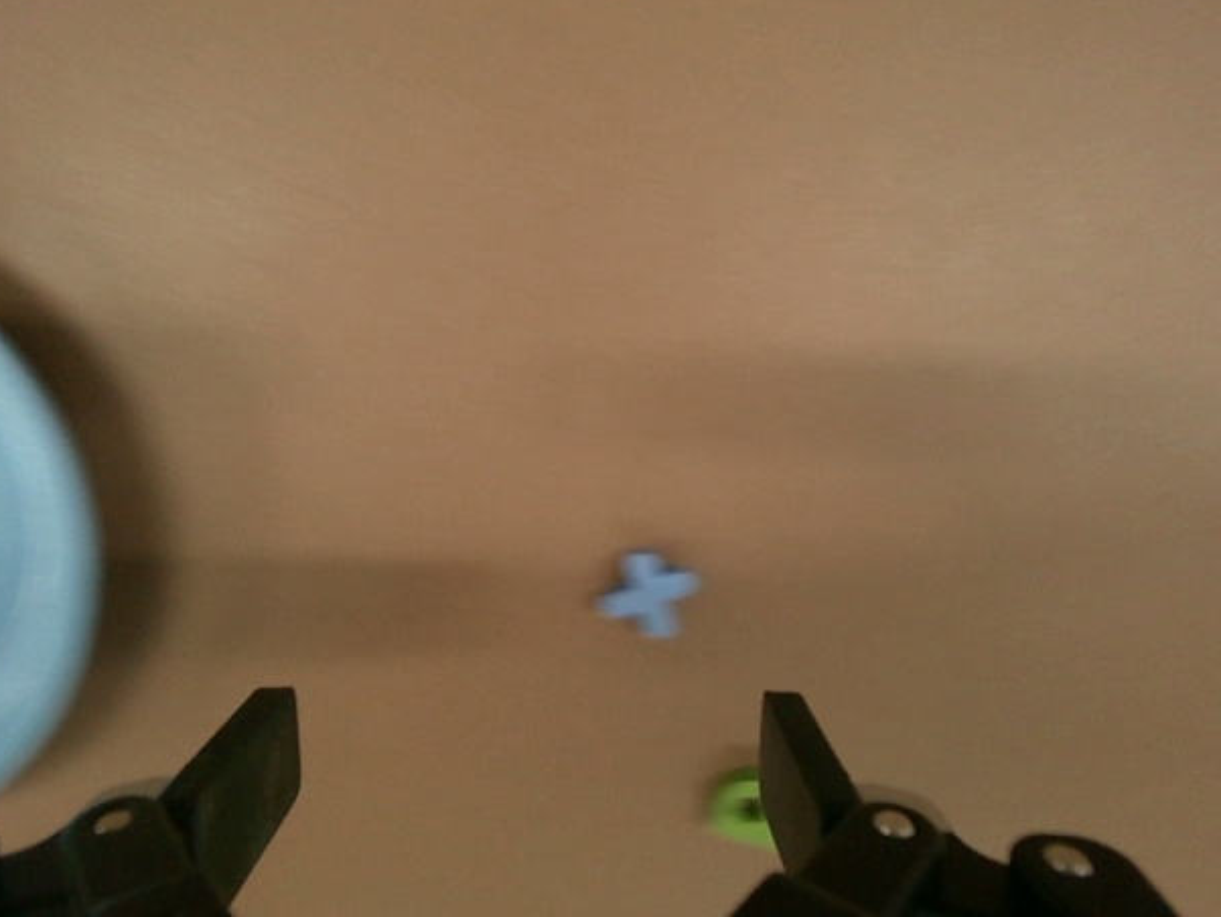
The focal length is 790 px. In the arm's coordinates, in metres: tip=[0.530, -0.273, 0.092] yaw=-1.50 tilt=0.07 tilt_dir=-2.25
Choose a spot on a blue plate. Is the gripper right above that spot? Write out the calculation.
Blue plate: at (11, 546)
Where the gripper would land: (531, 585)
Offset right in the image ≈ -0.162 m
Offset up in the image ≈ 0.022 m
Image right, in the arm's axes = (cos(yaw), sin(yaw)) = (cos(-1.50), sin(-1.50)) = (0.071, -0.997)
Image up, in the arm's axes = (-sin(yaw), cos(yaw)) = (0.997, 0.071)
Move = offset right × image right + offset up × image up = -0.162 × (0.071, -0.997) + 0.022 × (0.997, 0.071) = (0.010, 0.163) m
New position = tip + move = (0.530, -0.273) + (0.010, 0.163) = (0.540, -0.110) m
Distance to move = √(0.010² + 0.163²) = 0.163 m
Lined up (within 0.02 m)? 0.163 ≥ 0.02, so no
